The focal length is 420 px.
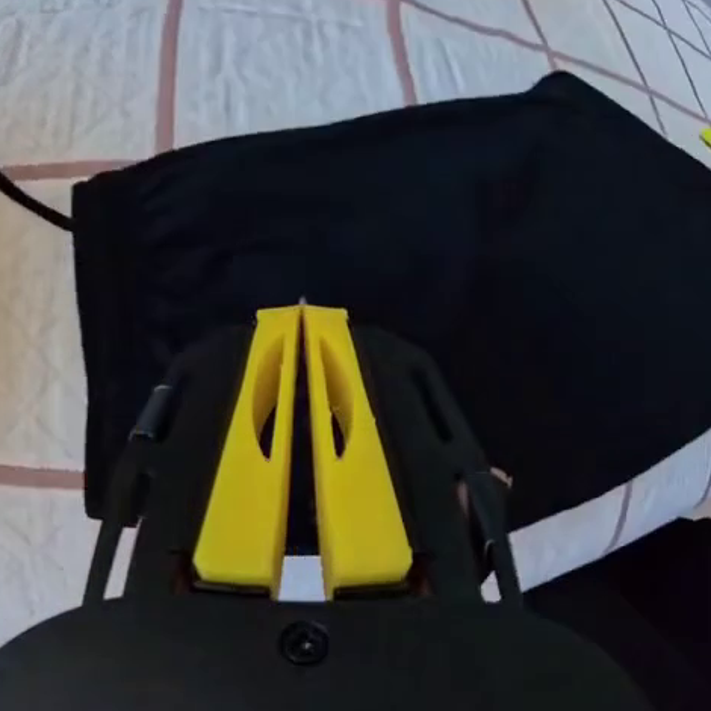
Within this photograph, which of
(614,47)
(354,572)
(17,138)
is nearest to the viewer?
(354,572)

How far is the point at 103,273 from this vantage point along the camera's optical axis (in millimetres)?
215

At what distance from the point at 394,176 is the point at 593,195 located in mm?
200

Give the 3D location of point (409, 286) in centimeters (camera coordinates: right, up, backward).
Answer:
(3.5, 4.4, -27.3)

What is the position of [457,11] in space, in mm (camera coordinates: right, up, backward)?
(116, 335, -333)

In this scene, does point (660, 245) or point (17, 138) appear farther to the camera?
point (660, 245)

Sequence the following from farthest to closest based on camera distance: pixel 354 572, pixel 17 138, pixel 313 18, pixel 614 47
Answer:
pixel 614 47, pixel 313 18, pixel 17 138, pixel 354 572

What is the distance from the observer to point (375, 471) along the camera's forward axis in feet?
0.264

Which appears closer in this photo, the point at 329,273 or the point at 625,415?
the point at 329,273

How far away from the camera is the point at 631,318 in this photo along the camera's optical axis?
1.115ft

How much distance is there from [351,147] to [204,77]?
0.409 feet

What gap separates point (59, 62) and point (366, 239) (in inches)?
10.92

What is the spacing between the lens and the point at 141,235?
0.221 meters

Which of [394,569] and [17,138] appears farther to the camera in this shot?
[17,138]

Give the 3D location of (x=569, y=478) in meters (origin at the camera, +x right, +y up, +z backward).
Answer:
(0.172, -0.099, -0.314)

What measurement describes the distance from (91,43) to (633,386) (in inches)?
20.99

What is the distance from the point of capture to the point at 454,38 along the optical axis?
32.6cm

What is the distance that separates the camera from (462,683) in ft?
0.154

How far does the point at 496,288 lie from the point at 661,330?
0.200 m

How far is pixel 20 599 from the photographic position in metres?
0.195

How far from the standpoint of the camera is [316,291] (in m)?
0.251

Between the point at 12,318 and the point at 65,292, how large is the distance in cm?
4.0

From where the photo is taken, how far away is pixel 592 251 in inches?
13.02
